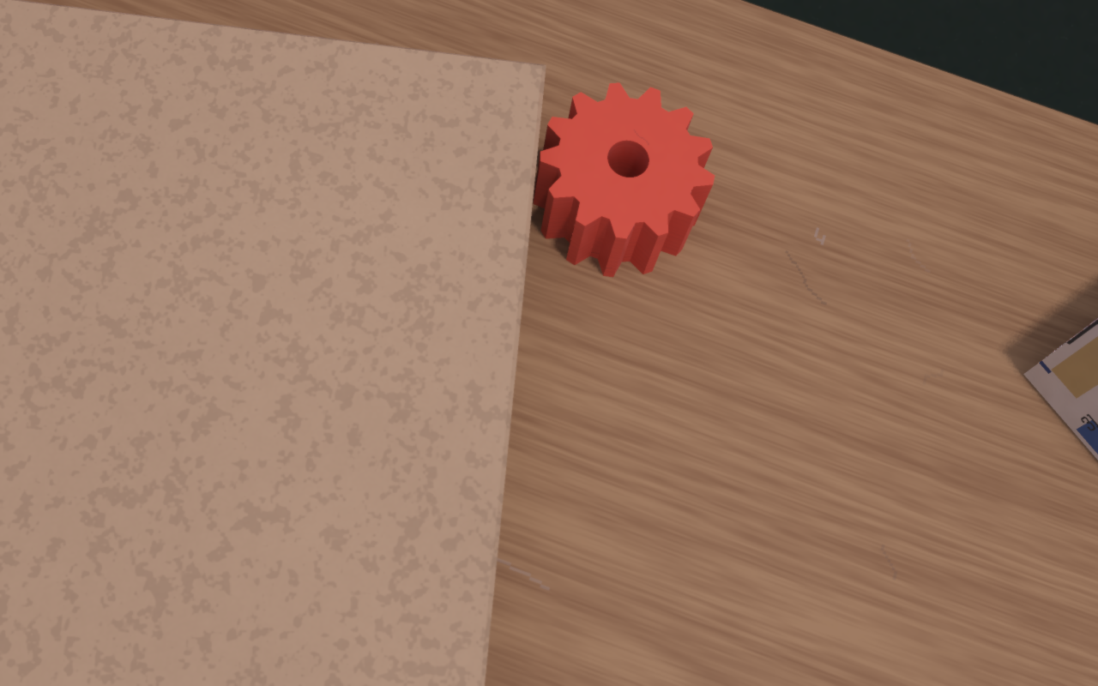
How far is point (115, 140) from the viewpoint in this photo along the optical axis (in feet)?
0.750

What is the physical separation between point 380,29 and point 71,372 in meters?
0.104

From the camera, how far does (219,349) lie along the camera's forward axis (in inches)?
8.51

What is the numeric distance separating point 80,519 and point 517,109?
10.8 centimetres

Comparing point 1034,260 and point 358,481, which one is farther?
point 1034,260

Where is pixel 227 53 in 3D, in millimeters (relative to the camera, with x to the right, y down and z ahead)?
(-61, -55, 237)

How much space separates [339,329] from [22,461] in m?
0.057

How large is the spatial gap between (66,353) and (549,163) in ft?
0.313

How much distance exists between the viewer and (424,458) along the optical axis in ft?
0.697

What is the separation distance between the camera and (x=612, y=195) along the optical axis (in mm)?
241

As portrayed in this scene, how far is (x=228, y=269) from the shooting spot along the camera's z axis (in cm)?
22.2

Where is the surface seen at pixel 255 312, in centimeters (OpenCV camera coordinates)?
(-5.2, -0.5, 21.9)

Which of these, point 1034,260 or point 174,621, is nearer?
point 174,621

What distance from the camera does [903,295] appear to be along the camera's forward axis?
0.851ft

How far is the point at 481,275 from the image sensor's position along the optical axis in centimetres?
22.6

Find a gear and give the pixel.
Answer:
[612,201]

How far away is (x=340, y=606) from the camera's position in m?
0.203

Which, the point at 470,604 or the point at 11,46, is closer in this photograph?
the point at 470,604
